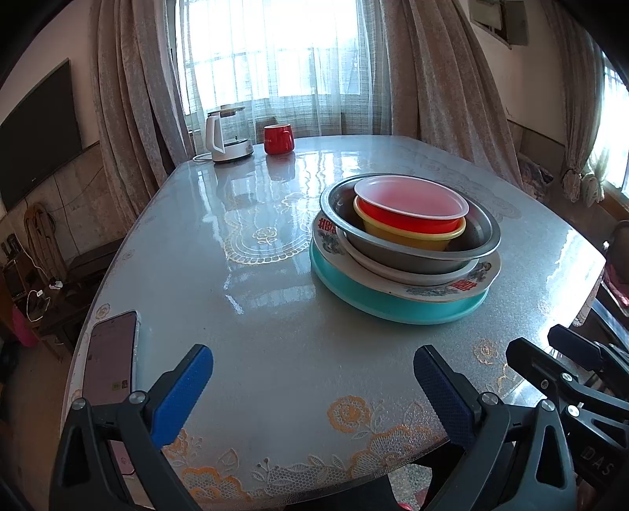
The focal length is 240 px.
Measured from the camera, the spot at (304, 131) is 104.1 cm away.
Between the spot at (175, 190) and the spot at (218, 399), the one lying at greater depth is the spot at (175, 190).
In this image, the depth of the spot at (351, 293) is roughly 18.7 cm.
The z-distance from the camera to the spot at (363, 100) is 101.1 cm.
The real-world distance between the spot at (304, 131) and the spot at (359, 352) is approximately 116.4 cm.
